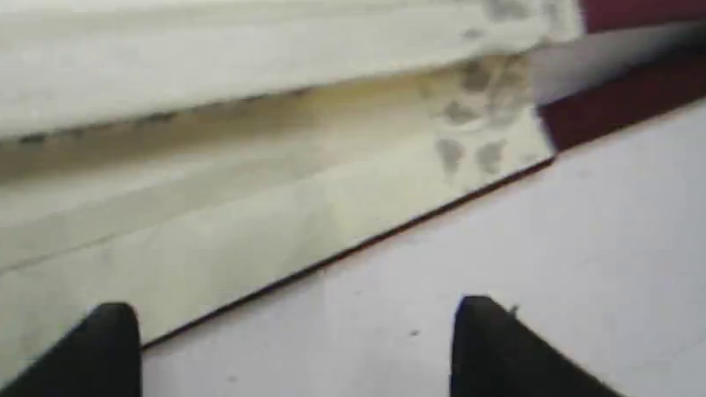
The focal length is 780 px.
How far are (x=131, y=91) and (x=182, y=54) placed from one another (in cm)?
1.2

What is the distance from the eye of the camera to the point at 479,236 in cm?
16.3

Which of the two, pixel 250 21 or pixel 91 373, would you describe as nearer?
pixel 91 373

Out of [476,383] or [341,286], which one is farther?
[341,286]

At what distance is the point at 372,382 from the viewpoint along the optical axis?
0.160 m

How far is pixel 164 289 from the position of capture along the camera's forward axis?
14.4cm

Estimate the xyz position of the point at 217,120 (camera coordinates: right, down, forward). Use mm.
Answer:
(-26, -15, 146)

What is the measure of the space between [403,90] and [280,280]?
0.044 m

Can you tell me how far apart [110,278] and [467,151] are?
74 mm

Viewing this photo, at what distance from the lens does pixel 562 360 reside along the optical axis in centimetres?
9.8

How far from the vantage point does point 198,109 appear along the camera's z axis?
0.474ft

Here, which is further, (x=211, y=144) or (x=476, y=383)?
(x=211, y=144)

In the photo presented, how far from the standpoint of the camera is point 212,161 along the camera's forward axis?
147 millimetres

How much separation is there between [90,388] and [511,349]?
51 millimetres

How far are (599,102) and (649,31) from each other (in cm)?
1.8

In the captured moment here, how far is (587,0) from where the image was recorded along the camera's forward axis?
6.39 inches

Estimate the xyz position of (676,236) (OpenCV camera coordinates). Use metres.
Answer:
(0.070, 0.008, 0.178)

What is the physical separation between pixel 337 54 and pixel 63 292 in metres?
0.067

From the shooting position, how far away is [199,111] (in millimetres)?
145

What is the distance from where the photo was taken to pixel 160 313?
144 mm

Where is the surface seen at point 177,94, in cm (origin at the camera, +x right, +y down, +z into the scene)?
(-3.2, -1.9, 14.1)
